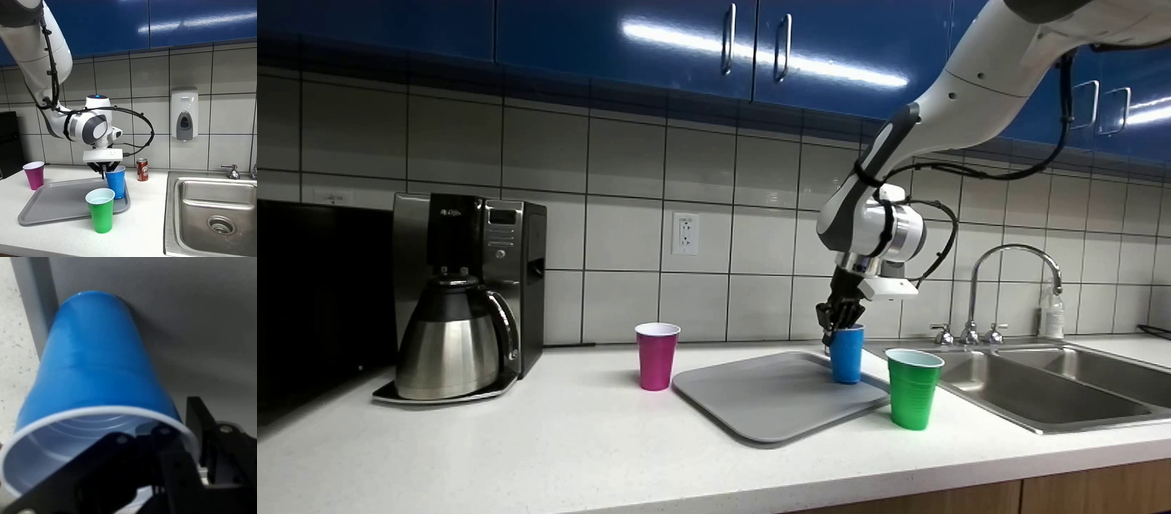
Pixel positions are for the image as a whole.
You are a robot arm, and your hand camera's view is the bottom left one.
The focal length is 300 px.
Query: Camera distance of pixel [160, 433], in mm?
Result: Approximately 124 mm
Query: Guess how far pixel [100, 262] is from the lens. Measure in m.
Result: Approximately 0.201 m
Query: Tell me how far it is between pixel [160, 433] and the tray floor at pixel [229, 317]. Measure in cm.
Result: Approximately 14.1 cm
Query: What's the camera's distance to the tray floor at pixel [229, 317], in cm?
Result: Approximately 22.9 cm
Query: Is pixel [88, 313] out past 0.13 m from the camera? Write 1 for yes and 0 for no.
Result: 1
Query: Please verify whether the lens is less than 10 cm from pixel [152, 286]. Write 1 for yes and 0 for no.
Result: 0
